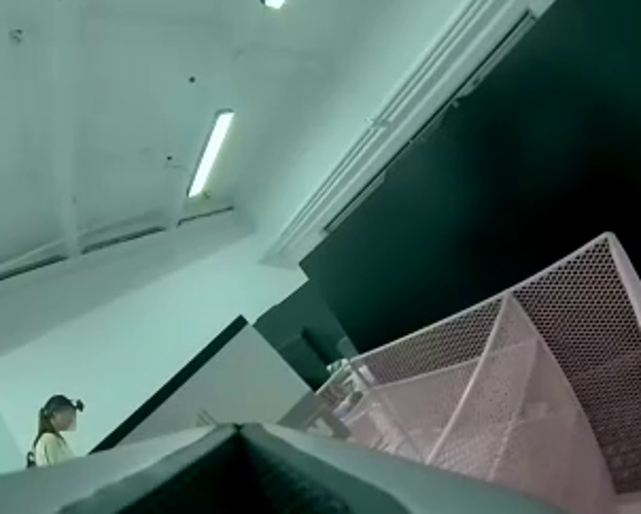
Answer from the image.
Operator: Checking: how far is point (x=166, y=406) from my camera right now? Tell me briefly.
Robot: From the viewpoint of this photo, point (x=166, y=406) is 0.20 meters away.
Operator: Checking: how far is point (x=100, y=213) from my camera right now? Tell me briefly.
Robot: From the viewpoint of this photo, point (x=100, y=213) is 3.15 meters away.
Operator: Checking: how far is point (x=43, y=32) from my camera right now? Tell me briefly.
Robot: From the viewpoint of this photo, point (x=43, y=32) is 1.29 meters away.
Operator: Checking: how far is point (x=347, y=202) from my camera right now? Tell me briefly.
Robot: From the viewpoint of this photo, point (x=347, y=202) is 4.01 meters away.
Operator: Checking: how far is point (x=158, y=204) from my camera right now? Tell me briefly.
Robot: From the viewpoint of this photo, point (x=158, y=204) is 3.77 meters away.
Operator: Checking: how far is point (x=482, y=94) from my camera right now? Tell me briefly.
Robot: From the viewpoint of this photo, point (x=482, y=94) is 0.28 meters away.
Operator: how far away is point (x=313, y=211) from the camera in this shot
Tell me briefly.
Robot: The range from the camera to point (x=313, y=211) is 3.81 meters.
